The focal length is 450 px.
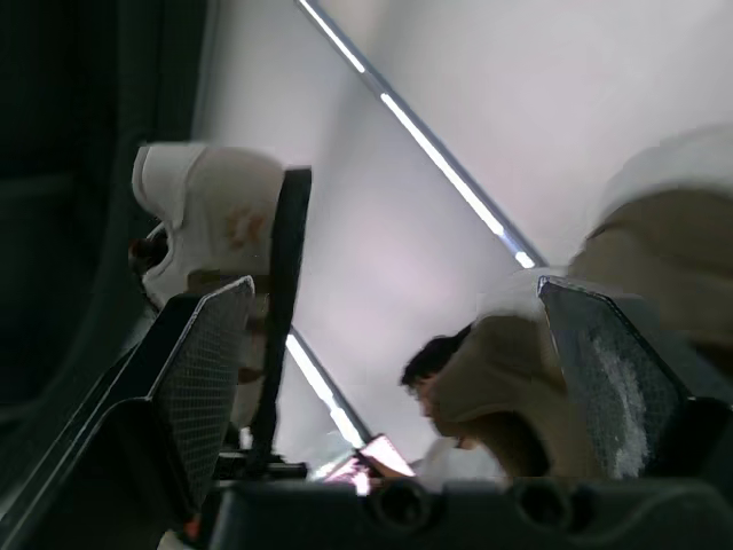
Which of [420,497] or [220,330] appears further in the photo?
[220,330]

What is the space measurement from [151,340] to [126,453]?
1.7cm

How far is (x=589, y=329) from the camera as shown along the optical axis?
0.086 m

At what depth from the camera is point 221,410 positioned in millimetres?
85

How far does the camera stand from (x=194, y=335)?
75 millimetres

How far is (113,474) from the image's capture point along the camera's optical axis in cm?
6.0

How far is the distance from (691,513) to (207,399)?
0.231 feet

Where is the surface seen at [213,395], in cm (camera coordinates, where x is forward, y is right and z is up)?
(8.2, -2.9, -2.2)

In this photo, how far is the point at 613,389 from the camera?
0.078 metres

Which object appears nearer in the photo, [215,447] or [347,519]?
[347,519]

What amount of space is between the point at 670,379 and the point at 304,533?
0.054 m

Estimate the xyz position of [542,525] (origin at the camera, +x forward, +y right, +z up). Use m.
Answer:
(0.050, 0.019, -0.028)

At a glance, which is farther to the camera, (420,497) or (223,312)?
(223,312)

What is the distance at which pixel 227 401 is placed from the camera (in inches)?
3.50

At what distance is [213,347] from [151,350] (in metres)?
0.014

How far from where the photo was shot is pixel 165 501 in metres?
0.068

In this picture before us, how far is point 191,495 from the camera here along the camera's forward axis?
0.231 feet

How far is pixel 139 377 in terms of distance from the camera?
0.213ft

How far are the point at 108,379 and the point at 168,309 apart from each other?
0.65 inches

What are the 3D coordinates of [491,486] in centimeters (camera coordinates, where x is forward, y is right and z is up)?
(5.6, 1.5, -2.6)
